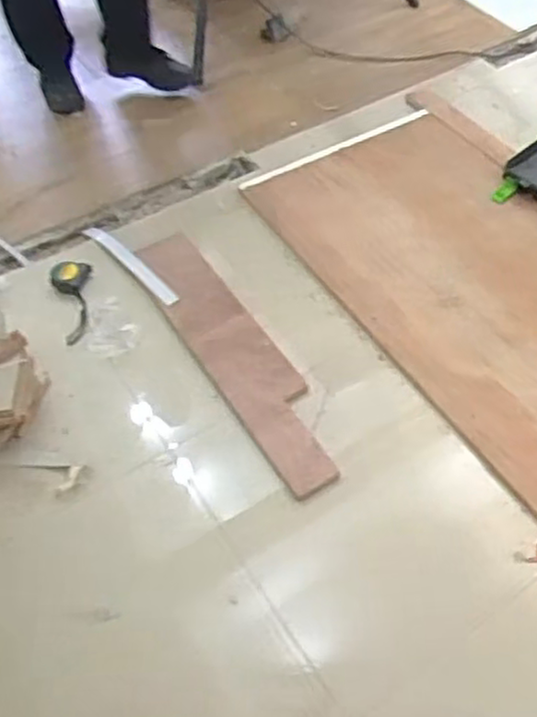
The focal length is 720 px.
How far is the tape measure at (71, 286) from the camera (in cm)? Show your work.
Edge pixels: (75, 261), (67, 345)
Actual size ≈ 18.0 cm
Size in the image = √((75 - 67)² + (345 - 261)²) = 84 px
Distance = focal length × actual size / size in the image = 720 × 18.0 / 84 = 154.3 cm
